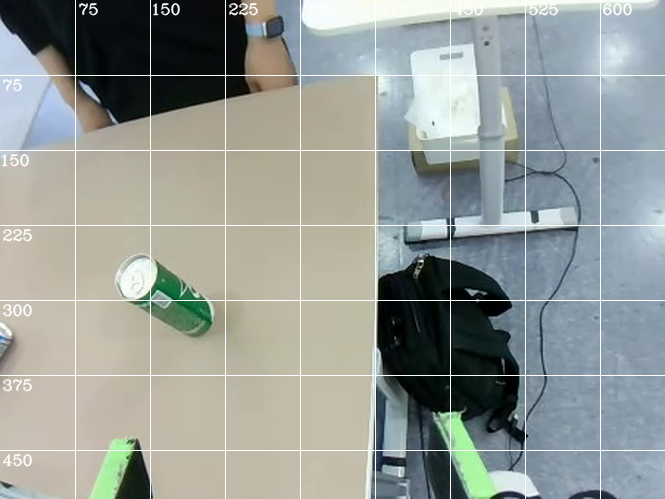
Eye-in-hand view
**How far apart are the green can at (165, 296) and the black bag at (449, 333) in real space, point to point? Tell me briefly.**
696 millimeters

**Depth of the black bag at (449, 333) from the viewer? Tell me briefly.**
It's roughly 1073 millimeters from the lens.

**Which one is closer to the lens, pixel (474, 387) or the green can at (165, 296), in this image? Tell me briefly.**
I'd say the green can at (165, 296).

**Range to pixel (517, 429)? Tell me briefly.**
Roughly 1258 millimeters.

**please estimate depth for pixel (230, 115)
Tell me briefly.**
Roughly 771 millimeters.

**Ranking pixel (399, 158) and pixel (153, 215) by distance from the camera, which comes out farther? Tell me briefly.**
Pixel (399, 158), by depth.

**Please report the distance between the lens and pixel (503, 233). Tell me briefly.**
Somewhere near 1512 millimeters.

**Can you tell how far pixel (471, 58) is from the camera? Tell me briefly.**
Looks like 1624 millimeters.

